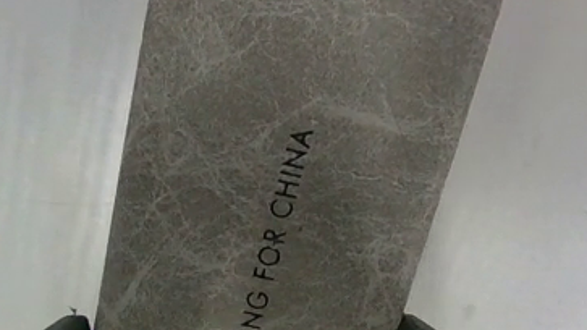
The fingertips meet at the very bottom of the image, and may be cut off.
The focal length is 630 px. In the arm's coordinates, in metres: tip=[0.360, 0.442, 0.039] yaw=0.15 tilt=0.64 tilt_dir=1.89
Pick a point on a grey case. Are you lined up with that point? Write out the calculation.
Grey case: pixel (324, 7)
Spot straight below the gripper: (239, 327)
Error right in the image: about 0.019 m
Error up in the image: about 0.070 m
Image right, in the arm's axes = (cos(yaw), sin(yaw)) = (cos(0.15), sin(0.15)) = (0.989, 0.149)
Image up, in the arm's axes = (-sin(yaw), cos(yaw)) = (-0.149, 0.989)
Move = error right * image right + error up * image up = 0.019 * (0.989, 0.149) + 0.070 * (-0.149, 0.989) = (0.008, 0.072) m
New position = tip + move = (0.360, 0.442) + (0.008, 0.072) = (0.368, 0.514) m
Length of the move = sqrt(0.008^2 + 0.072^2) = 0.072 m
Lined up (within 0.02 m)? 0.072 >= 0.02, so no
